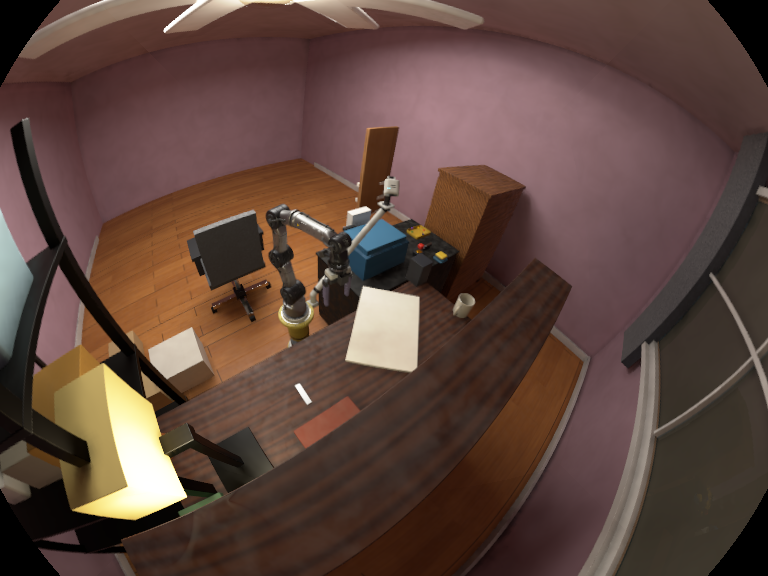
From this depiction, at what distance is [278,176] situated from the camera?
439.8cm

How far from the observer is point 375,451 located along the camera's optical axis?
11.51 inches

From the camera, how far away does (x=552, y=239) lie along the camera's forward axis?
2.257m

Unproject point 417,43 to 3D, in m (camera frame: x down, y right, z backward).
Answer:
(-3.038, 0.416, -2.215)

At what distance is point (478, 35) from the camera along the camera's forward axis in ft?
5.585

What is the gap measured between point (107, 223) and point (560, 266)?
702.4cm

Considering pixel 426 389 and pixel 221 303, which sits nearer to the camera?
pixel 426 389

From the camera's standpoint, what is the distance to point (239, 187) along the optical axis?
392.9 centimetres

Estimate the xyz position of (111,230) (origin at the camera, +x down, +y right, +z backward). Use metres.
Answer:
(-0.987, -4.679, -2.638)

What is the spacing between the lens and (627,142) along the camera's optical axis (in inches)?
50.15

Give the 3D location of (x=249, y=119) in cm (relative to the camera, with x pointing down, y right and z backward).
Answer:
(-328.7, -262.4, -387.9)

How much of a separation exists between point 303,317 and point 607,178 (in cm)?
264.3

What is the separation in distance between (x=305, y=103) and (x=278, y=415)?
5.753 metres

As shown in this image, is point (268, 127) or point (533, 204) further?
point (268, 127)

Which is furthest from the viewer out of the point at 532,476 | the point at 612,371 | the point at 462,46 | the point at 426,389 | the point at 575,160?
the point at 462,46

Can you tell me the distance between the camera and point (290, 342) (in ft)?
4.571

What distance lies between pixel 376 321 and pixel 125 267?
3.543m

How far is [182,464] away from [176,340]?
4.651ft

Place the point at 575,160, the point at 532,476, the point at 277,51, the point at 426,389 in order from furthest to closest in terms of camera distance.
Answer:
1. the point at 277,51
2. the point at 575,160
3. the point at 532,476
4. the point at 426,389

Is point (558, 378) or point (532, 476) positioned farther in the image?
point (558, 378)

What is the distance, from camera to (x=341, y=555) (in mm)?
185

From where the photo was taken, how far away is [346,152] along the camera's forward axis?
4.092 meters

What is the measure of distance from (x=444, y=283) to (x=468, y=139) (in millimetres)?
1662
